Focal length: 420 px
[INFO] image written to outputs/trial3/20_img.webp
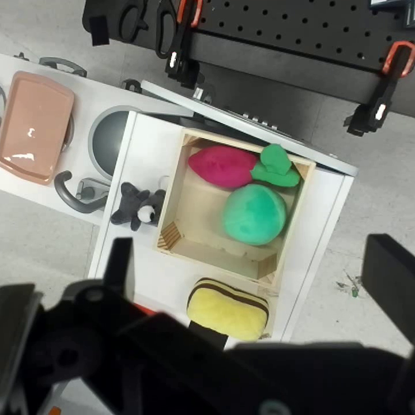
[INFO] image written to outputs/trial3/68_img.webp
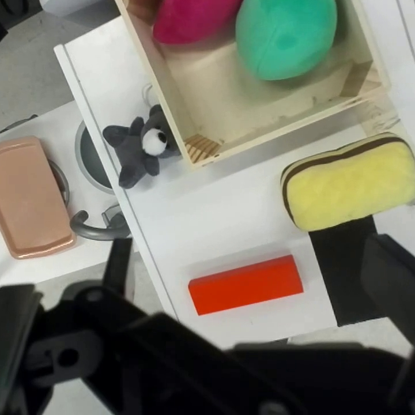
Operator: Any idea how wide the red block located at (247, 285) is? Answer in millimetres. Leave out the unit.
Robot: 32
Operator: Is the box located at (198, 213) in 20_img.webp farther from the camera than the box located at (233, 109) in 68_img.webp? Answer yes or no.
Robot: Yes
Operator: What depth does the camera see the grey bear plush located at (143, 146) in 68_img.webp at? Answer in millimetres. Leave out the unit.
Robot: 319
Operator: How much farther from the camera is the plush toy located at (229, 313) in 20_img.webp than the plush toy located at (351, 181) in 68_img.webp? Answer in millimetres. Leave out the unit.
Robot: 176
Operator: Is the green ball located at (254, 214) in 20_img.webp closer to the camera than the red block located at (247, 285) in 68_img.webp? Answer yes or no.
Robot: No
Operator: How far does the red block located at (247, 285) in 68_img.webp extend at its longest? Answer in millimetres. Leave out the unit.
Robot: 91
